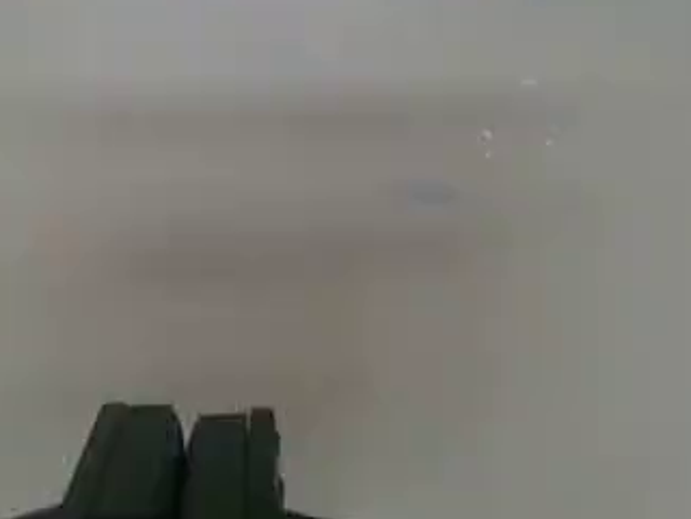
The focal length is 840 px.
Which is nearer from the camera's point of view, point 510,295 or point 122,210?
point 122,210

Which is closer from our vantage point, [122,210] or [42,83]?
[42,83]

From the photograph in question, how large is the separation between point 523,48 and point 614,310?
19.4cm

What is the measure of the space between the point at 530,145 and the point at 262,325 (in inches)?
8.42

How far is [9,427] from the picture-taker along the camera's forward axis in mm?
585

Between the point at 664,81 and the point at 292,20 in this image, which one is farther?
the point at 664,81

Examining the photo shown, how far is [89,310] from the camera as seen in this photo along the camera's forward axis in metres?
0.560

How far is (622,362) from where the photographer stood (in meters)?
0.619

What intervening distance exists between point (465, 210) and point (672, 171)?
137 mm

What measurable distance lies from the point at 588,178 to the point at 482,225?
7.5 centimetres

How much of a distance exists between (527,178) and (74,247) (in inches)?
11.94

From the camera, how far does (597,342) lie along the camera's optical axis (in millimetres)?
612

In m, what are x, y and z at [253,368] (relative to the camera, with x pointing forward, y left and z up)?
(0.589, 0.065, -0.075)

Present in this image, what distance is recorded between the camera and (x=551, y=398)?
2.047 ft

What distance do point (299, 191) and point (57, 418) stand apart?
0.239 metres

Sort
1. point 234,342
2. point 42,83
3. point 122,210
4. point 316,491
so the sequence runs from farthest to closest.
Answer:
point 316,491, point 234,342, point 122,210, point 42,83

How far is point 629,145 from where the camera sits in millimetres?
563

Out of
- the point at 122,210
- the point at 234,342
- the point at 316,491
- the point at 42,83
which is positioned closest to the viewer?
the point at 42,83

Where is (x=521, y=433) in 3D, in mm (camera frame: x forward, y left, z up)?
(631, -124, -123)

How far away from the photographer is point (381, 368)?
0.600 meters

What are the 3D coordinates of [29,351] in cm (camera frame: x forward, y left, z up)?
(56.6, 22.0, -6.4)

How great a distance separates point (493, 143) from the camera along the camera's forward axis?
1.812ft

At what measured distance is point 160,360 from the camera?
57.9cm
